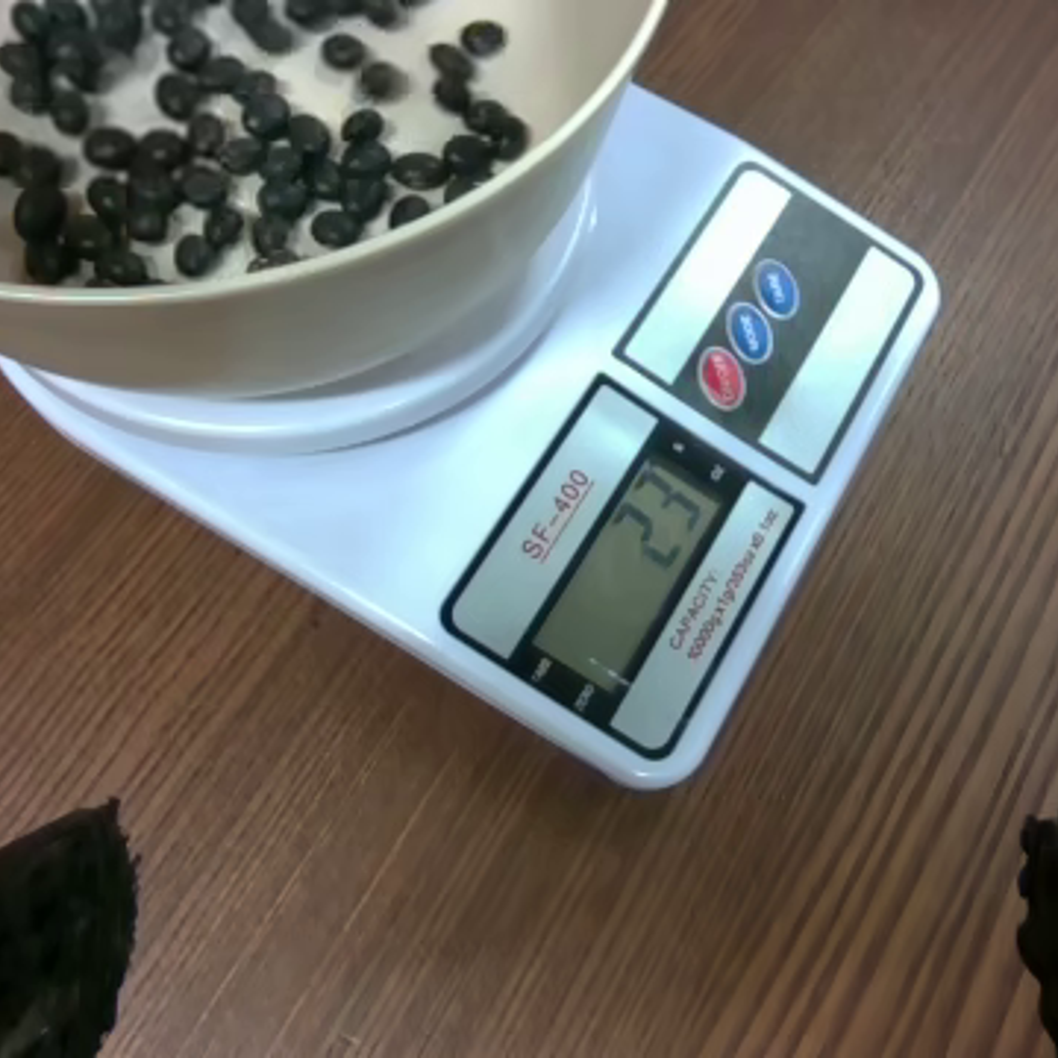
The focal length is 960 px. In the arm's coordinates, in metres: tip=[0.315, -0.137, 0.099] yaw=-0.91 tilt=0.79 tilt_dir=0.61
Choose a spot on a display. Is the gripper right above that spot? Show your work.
Display: pixel (650, 559)
Where the gripper would land: (565, 868)
Offset right in the picture ~ 0.016 m
Offset up in the picture ~ 0.063 m
Picture right, in the arm's axes = (cos(yaw), sin(yaw)) = (cos(-0.91), sin(-0.91)) = (0.614, -0.790)
Picture up, in the arm's axes = (-sin(yaw), cos(yaw)) = (0.790, 0.614)
Move = offset right * picture right + offset up * picture up = 0.016 * (0.614, -0.790) + 0.063 * (0.790, 0.614) = (0.060, 0.026) m
Target = tip + move = (0.315, -0.137) + (0.060, 0.026) = (0.375, -0.111) m
Length of the move = sqrt(0.060**2 + 0.026**2) = 0.065 m
Lined up (within 0.02 m)? 0.065 >= 0.02, so no
